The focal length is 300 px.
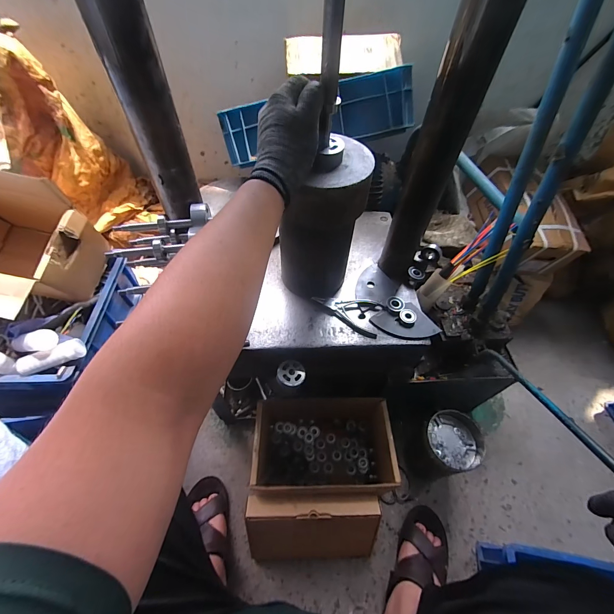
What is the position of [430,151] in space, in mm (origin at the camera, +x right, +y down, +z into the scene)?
(175, -222, 431)

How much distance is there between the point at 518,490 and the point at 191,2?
153.0 centimetres

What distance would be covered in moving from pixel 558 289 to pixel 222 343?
1.359m

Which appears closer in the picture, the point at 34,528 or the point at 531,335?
the point at 34,528

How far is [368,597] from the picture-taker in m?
0.689

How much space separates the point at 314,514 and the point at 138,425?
57.9cm

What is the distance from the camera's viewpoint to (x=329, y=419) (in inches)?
34.27

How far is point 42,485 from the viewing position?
15.1 cm

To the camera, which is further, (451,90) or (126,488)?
(451,90)

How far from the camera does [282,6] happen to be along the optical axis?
75.3cm

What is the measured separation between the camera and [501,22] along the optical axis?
0.321 metres

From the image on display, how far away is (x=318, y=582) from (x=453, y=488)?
1.357ft

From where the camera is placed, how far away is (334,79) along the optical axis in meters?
0.353

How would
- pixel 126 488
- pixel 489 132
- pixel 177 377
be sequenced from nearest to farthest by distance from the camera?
pixel 126 488 → pixel 177 377 → pixel 489 132

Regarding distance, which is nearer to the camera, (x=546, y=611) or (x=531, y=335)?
(x=546, y=611)

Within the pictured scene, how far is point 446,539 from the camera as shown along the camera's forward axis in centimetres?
73.0

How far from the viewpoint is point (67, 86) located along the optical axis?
857 millimetres

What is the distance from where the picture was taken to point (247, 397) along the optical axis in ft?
2.930

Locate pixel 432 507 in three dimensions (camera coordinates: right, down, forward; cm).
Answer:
(32.9, 52.4, 79.3)

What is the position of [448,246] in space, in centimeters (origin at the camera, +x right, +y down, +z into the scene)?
(36.7, -15.5, 78.3)

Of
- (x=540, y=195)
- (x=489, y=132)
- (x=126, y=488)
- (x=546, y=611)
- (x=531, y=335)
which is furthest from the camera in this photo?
(x=531, y=335)

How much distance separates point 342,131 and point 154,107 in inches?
17.75

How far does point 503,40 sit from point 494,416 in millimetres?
943
